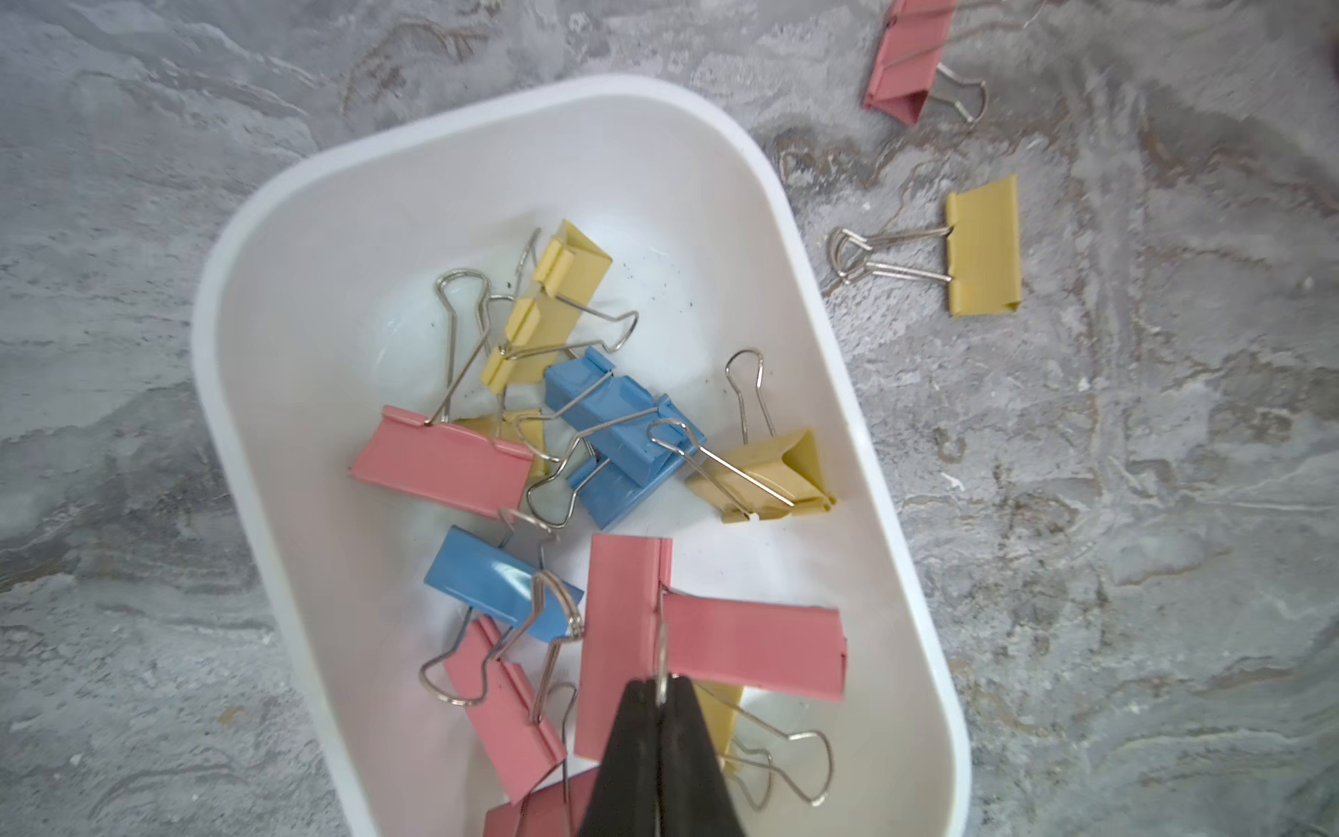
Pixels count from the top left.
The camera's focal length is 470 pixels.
Let me know the length of the yellow clip located at [983, 210]. Measure in inches. Reply in plain English. Answer: Approximately 2.0 inches.
How far does the pink clip located at [462, 469] extend at its longest, in inches? Reply in plain English. Answer: I'd say 2.0 inches.
